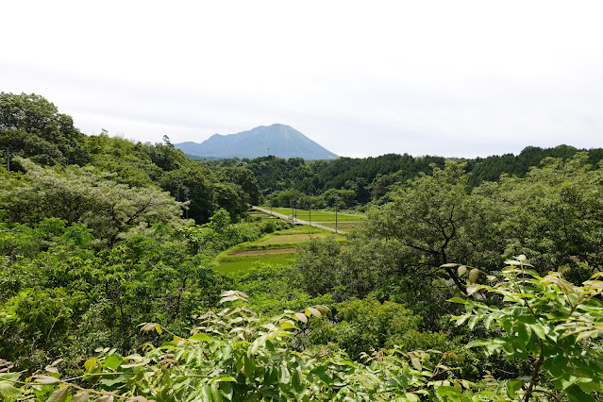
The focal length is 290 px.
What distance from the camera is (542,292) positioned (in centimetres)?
153

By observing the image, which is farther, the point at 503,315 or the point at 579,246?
the point at 579,246

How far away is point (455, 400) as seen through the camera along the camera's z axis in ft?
5.41

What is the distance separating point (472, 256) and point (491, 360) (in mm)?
4039

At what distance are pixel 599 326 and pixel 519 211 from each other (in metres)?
11.6

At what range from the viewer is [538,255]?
8719 millimetres

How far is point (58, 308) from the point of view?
5184 mm

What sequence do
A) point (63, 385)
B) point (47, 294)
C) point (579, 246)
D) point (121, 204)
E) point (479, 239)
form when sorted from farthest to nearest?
point (121, 204) → point (479, 239) → point (579, 246) → point (47, 294) → point (63, 385)

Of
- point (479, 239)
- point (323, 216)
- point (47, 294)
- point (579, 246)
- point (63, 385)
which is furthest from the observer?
point (323, 216)

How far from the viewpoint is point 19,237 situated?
28.8ft

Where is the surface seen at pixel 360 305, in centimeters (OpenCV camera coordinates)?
(181, 323, 888)

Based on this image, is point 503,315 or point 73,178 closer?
point 503,315

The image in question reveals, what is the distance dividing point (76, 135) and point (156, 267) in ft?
111

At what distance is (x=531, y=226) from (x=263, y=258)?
24.5m

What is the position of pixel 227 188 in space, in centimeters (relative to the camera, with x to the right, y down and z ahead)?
(-1242, -215, 4838)

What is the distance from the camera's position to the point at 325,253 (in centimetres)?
1711

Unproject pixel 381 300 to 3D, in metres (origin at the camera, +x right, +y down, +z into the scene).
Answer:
(4.11, 5.10, 14.70)

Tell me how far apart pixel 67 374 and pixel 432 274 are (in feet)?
40.0

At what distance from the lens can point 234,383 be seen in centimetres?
152

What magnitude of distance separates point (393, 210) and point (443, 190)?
222 centimetres

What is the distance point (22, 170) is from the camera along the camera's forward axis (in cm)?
2531

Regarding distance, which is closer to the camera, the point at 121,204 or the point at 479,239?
the point at 479,239

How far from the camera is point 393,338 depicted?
754cm
